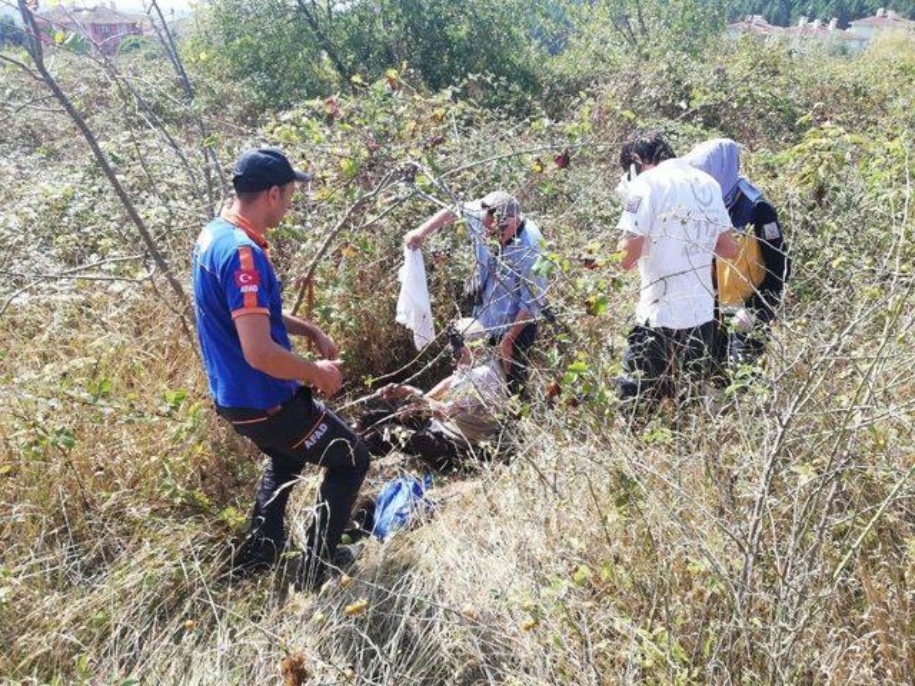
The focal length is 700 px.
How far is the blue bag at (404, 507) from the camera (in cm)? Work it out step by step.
Endpoints: (430, 475), (374, 536)
Physical span: about 34.3 cm
Span in pixels = sqrt((430 - 374)^2 + (536 - 475)^2) = 83 px
Distance = focal length * physical span / span in pixels = 700 * 34.3 / 83 = 289.3 cm
